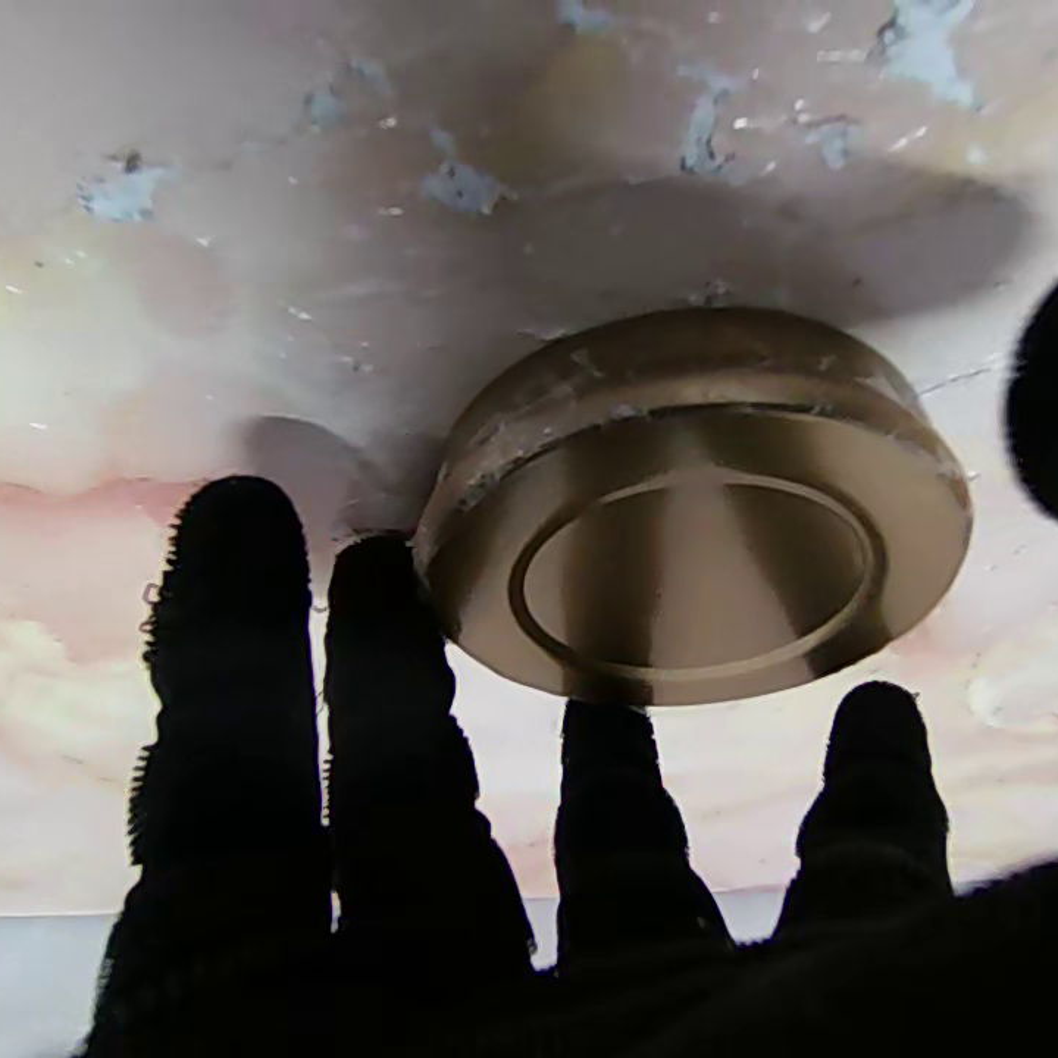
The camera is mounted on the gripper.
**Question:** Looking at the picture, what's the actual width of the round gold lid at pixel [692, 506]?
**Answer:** 7.2 cm

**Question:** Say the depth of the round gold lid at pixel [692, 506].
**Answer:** 10.7 cm

